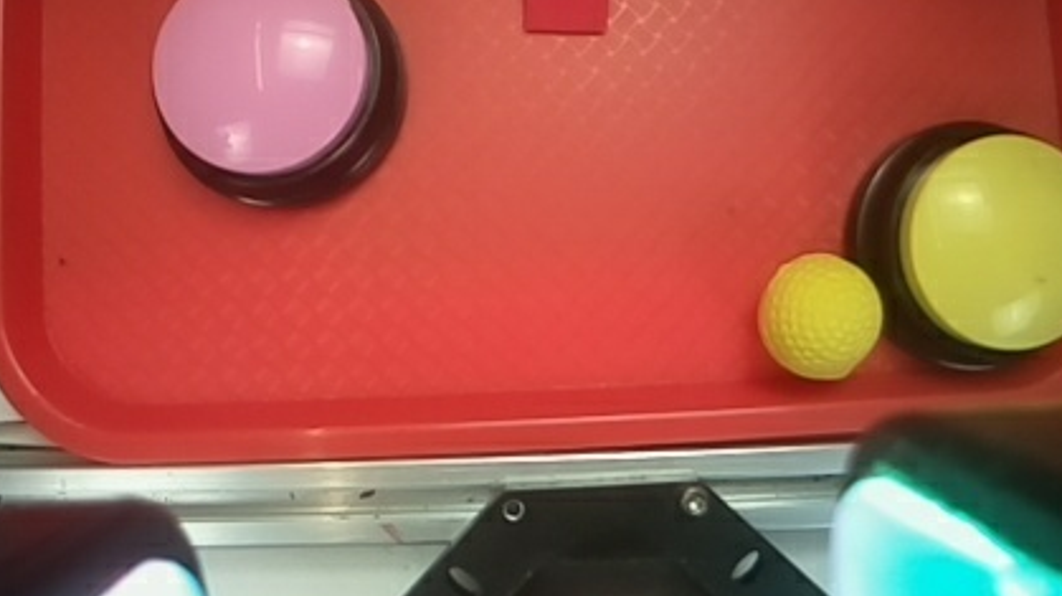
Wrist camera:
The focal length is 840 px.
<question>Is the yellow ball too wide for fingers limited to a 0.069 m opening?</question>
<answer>no</answer>
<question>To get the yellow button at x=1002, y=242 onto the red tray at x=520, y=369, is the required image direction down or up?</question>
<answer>down</answer>
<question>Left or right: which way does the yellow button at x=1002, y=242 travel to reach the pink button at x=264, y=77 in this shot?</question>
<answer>left</answer>
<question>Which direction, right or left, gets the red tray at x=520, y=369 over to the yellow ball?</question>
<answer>right</answer>
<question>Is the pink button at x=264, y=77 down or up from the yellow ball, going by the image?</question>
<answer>up</answer>
